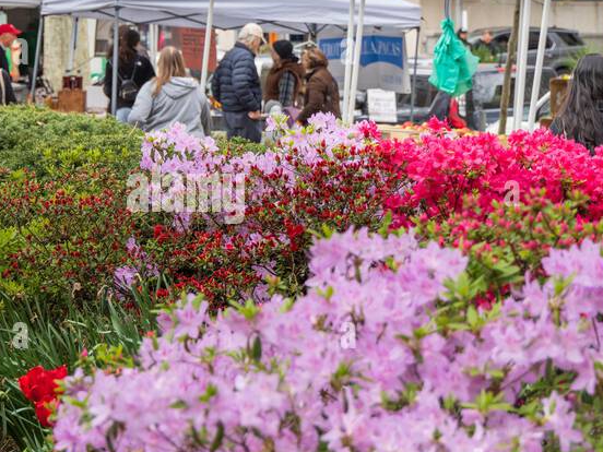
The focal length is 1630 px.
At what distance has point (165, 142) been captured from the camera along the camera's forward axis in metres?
7.89

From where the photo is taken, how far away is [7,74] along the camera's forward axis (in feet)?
56.0

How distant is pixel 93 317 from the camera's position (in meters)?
6.79

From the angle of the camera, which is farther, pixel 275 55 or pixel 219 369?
pixel 275 55

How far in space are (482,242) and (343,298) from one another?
0.98 metres

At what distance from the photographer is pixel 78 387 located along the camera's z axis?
3116 mm

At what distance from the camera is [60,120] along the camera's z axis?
10.9 meters

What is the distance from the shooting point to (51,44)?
82.9ft

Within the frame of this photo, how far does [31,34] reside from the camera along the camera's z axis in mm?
30123

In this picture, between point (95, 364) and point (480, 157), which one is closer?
point (95, 364)

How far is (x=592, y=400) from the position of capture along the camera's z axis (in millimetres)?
3198

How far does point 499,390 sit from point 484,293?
22.7 inches

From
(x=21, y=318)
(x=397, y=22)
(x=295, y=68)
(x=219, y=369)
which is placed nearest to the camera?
(x=219, y=369)

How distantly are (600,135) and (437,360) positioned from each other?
653 centimetres

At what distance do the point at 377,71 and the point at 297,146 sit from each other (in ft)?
44.4

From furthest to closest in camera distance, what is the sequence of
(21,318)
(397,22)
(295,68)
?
(397,22) > (295,68) > (21,318)

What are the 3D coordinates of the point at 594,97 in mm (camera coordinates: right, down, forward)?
(1659, -727, 9393)

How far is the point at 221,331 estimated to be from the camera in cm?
324

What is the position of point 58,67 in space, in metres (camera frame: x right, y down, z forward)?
(-3.80, -2.49, 25.33)

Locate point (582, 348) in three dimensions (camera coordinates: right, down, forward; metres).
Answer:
(0.51, 0.22, 3.00)

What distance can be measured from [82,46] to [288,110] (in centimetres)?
1258

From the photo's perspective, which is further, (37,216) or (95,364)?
(37,216)

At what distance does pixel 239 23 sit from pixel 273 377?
62.7 feet
